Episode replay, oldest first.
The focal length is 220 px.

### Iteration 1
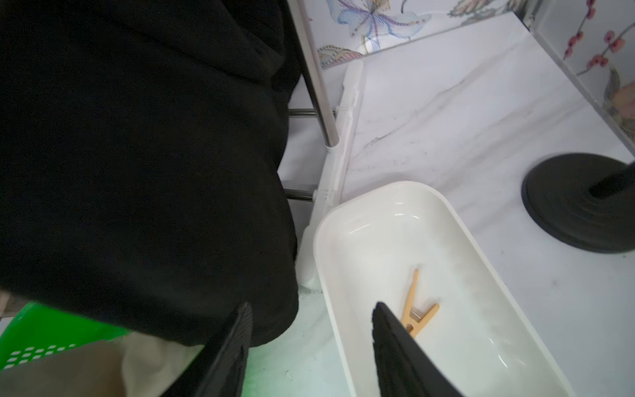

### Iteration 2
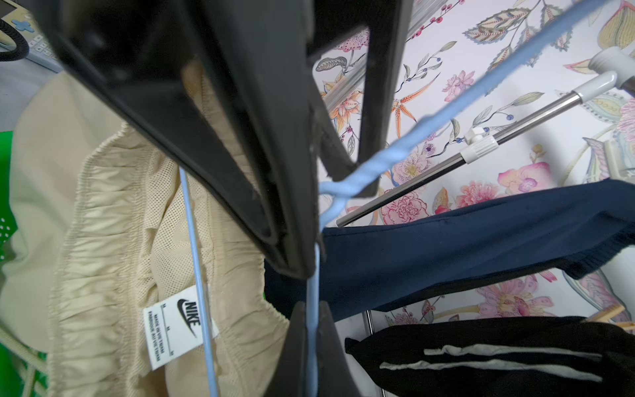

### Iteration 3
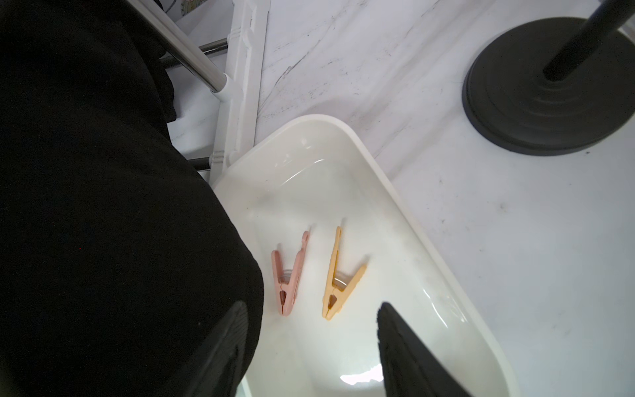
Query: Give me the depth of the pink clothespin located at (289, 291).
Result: About 22.0 cm.
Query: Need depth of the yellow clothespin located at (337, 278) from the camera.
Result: About 21.4 cm.
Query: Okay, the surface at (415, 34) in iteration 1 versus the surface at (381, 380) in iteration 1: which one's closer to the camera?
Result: The surface at (381, 380) in iteration 1 is closer.
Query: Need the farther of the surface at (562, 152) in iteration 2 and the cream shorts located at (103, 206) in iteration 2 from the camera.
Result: The surface at (562, 152) in iteration 2 is further away.
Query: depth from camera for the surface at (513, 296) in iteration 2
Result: It's 49.3 cm away.
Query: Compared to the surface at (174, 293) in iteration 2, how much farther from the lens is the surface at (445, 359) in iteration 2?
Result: Estimated 20.3 cm.
